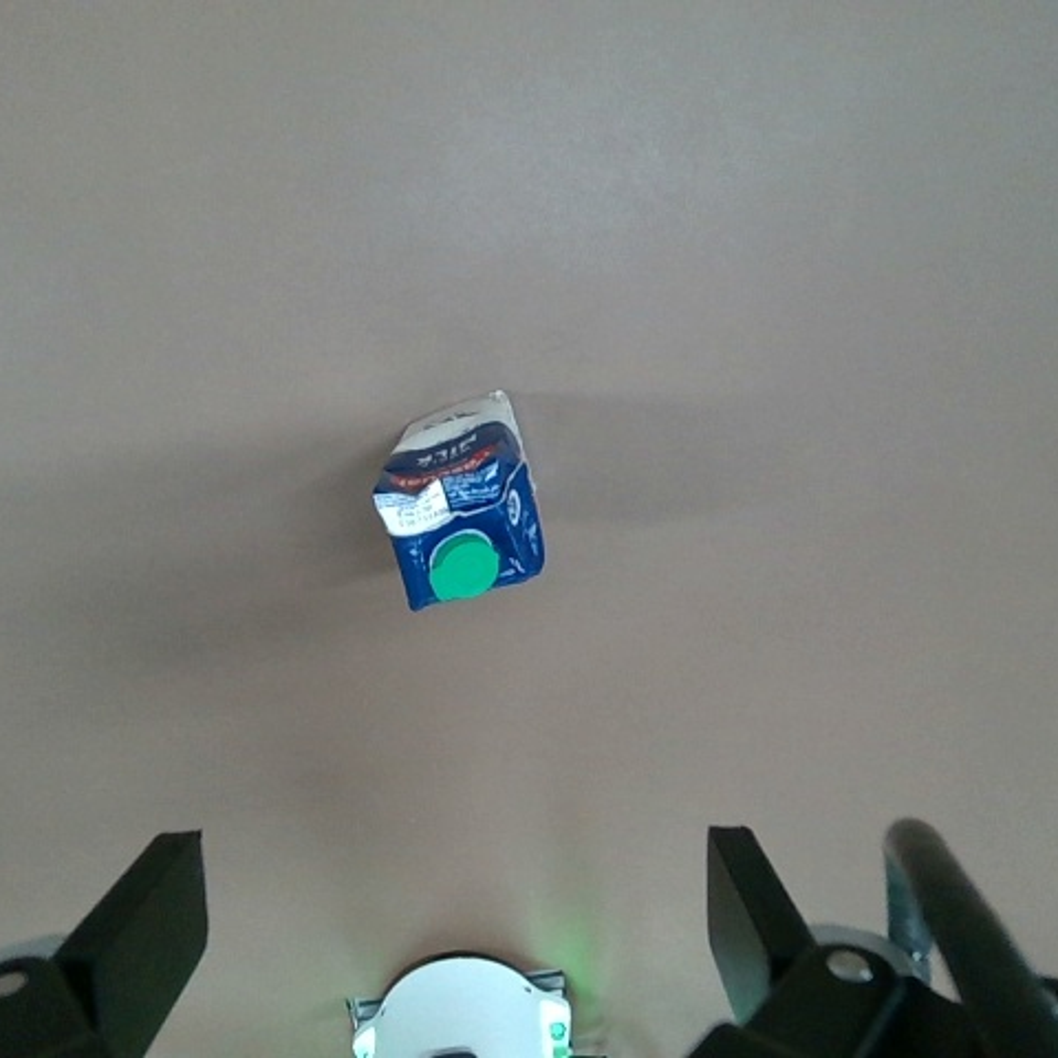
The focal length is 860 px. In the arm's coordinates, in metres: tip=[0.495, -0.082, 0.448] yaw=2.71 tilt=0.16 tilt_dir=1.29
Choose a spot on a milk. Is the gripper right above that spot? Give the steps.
Milk: at (457, 530)
Spot straight below the gripper: (471, 516)
Error right in the image: about -0.007 m
Error up in the image: about -0.007 m
Image right, in the arm's axes = (cos(yaw), sin(yaw)) = (cos(2.71), sin(2.71)) = (-0.908, 0.418)
Image up, in the arm's axes = (-sin(yaw), cos(yaw)) = (-0.418, -0.908)
Move = error right * image right + error up * image up = -0.007 * (-0.908, 0.418) + (-0.007) * (-0.418, -0.908) = (0.009, 0.003) m
Target = tip + move = (0.495, -0.082) + (0.009, 0.003) = (0.504, -0.079) m
Distance to move = sqrt(0.009^2 + 0.003^2) = 0.009 m
Lined up (within 0.02 m)? 0.009 < 0.02, so yes
